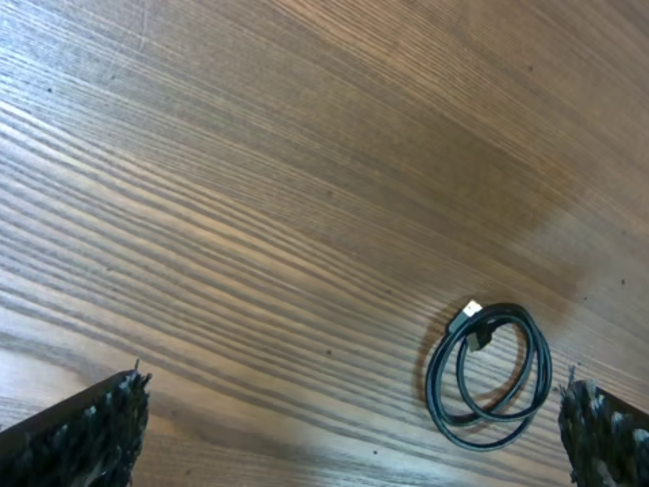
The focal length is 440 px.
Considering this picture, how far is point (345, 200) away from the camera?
0.296 metres

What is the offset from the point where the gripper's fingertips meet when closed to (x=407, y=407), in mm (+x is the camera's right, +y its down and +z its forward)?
(56, 90, 232)

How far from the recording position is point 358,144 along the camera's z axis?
29.4 cm

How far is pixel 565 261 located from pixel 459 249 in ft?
0.351

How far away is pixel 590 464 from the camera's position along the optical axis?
0.267 feet

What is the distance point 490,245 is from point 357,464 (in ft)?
0.631

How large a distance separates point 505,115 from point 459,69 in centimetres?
5.1

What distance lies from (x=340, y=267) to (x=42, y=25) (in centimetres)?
21.4

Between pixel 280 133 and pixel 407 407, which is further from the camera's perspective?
pixel 407 407

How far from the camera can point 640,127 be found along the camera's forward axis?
1.183 ft

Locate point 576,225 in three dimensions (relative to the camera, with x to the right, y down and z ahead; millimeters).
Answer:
(213, -15, 353)

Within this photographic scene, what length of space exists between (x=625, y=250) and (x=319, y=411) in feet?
0.989

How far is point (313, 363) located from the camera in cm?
30.3

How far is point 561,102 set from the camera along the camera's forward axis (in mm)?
335

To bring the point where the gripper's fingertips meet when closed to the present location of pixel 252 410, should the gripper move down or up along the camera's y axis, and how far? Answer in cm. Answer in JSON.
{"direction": "down", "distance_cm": 7.7}

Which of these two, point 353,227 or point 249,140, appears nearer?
point 249,140

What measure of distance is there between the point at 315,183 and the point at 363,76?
7.8cm

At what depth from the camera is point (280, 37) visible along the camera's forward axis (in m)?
0.274

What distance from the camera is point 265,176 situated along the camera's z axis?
280mm

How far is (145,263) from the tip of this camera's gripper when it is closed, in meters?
0.207

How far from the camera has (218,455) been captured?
29.2 cm

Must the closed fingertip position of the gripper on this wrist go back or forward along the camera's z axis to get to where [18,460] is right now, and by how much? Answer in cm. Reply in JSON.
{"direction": "back", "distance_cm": 3.1}

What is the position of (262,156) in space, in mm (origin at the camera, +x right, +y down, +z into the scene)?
(-38, -55, 279)

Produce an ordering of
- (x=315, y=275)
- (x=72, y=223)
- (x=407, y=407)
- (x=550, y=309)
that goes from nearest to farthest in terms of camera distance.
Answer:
(x=72, y=223) → (x=315, y=275) → (x=407, y=407) → (x=550, y=309)

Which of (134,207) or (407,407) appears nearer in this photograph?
(134,207)

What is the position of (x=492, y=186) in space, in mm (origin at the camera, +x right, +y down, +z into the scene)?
(129, -44, 326)

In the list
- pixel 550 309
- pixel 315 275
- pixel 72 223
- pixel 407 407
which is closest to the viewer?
pixel 72 223
